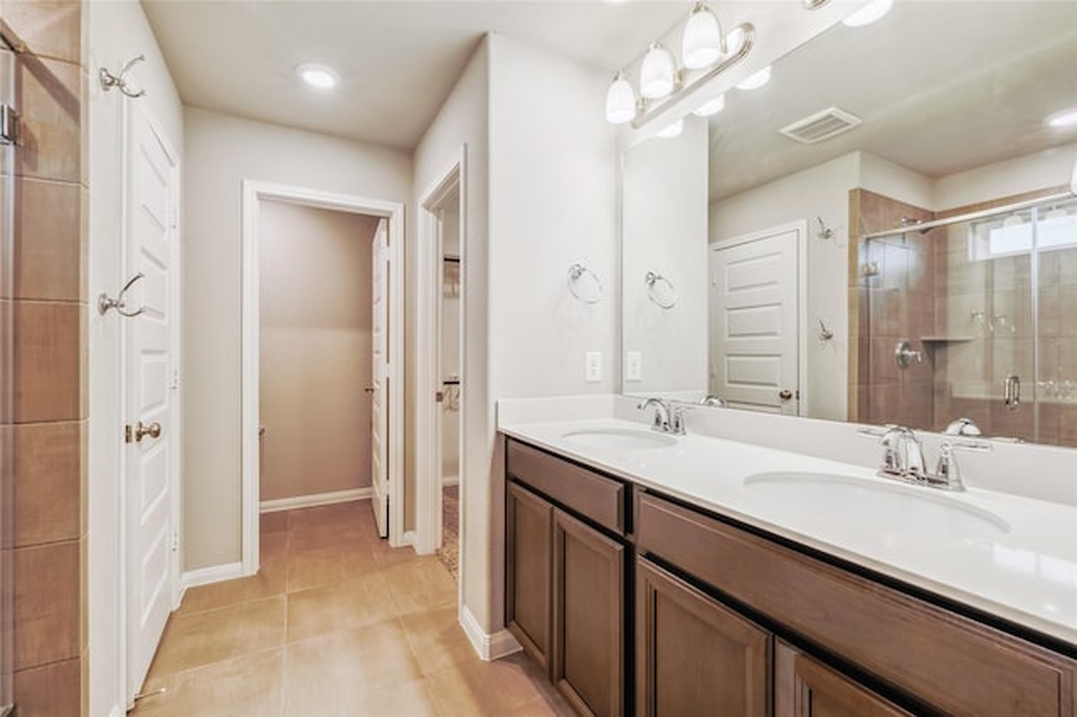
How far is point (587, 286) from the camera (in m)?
1.985
